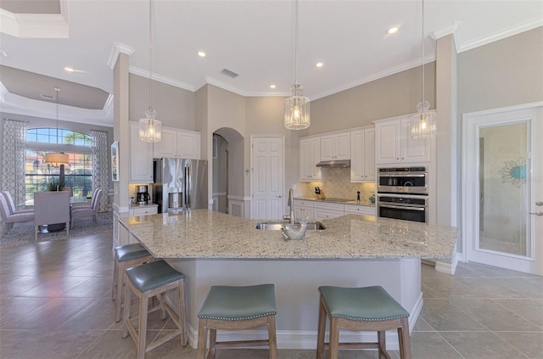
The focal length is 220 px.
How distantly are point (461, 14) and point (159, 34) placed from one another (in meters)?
3.89

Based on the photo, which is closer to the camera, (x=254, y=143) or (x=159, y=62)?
(x=159, y=62)

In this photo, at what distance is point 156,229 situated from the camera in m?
1.92

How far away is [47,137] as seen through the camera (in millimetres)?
6980

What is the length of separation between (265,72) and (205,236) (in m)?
3.46

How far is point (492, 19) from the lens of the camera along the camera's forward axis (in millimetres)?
2805

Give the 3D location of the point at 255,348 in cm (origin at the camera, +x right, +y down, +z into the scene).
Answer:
(-13, 136, 178)

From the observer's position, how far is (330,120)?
498 centimetres

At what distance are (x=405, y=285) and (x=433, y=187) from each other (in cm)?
194

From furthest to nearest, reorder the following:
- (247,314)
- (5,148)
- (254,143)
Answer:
(5,148) > (254,143) > (247,314)

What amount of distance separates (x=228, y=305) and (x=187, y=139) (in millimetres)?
3802

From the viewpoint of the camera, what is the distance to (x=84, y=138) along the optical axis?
7.61 m

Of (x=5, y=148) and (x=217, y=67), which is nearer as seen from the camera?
(x=217, y=67)

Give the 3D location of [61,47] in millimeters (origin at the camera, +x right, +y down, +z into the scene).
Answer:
(-3130, -1973, 3297)

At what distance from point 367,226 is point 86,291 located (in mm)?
3293

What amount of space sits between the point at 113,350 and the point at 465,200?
4641 millimetres

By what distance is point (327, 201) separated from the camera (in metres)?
4.45

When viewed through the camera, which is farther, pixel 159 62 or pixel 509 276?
pixel 159 62

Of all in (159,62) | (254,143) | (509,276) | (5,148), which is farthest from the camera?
(5,148)

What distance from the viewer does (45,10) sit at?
2.91 m

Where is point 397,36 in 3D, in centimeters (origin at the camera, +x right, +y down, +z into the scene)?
(175, -200, 308)

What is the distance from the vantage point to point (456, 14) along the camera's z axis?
2.71m

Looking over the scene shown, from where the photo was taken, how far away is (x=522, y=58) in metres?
2.93
